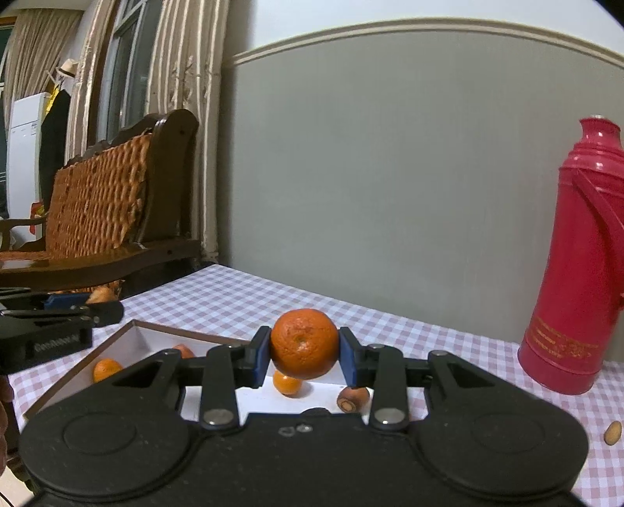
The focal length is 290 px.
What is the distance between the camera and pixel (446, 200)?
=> Roughly 17 in.
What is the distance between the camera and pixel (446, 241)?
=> Roughly 18 in.
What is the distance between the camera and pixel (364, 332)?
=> Roughly 17 in.
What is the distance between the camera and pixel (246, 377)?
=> Roughly 4 in.
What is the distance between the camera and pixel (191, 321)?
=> Roughly 17 in.
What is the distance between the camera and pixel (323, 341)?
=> Roughly 5 in.
